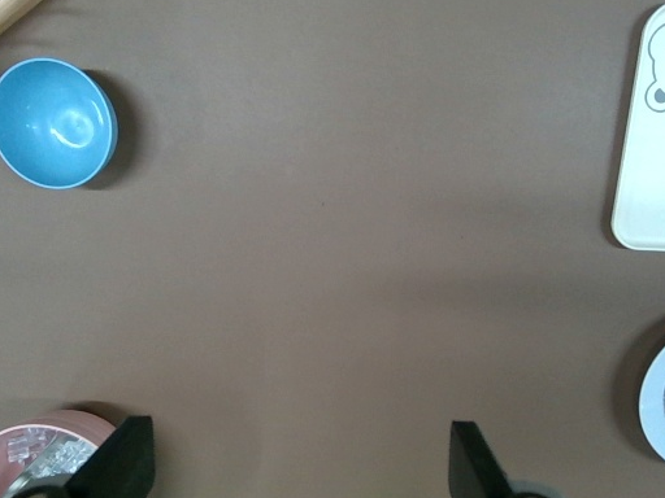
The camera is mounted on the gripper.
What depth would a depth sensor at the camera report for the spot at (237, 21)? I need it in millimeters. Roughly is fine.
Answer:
550 mm.
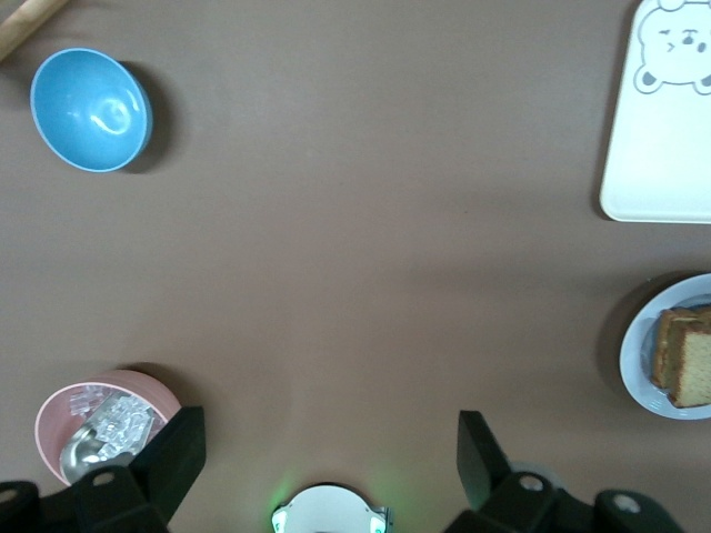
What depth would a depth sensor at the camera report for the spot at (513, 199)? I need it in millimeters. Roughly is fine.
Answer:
555 mm.
